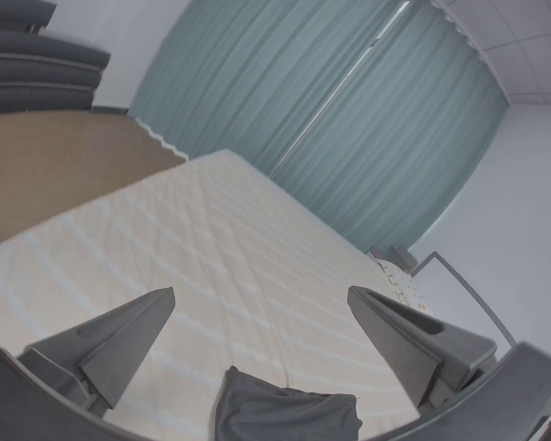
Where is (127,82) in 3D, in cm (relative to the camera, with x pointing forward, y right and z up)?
(114.0, -135.3, 124.6)

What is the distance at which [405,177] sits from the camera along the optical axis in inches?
61.56

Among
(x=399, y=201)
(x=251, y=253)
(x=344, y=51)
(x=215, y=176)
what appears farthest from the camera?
(x=399, y=201)

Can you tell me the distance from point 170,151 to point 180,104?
17.91 inches

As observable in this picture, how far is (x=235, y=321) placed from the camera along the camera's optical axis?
34.1cm

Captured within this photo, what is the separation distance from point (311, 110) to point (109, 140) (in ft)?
5.319

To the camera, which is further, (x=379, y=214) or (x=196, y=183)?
(x=379, y=214)

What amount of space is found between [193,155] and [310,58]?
135.8 cm

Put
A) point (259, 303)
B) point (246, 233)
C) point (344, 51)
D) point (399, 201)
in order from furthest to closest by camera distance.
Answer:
1. point (399, 201)
2. point (344, 51)
3. point (246, 233)
4. point (259, 303)

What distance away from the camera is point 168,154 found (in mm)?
1505

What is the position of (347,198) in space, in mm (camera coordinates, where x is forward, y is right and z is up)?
(1698, 674, 195)

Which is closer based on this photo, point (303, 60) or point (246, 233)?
point (246, 233)

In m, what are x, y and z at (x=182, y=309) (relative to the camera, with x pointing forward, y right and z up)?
(0.285, -0.153, -0.154)

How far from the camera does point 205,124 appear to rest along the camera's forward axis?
4.864 ft

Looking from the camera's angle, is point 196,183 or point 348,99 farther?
point 348,99

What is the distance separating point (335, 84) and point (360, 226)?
1.320m

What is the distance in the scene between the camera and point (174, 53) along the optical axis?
3.836 ft

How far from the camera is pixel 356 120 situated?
4.590 feet

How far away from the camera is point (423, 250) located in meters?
1.696

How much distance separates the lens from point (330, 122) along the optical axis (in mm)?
1428

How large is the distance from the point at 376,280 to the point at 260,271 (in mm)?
1037

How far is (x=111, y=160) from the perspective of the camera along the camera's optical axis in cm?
91.3

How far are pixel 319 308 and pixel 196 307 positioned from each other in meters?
0.391
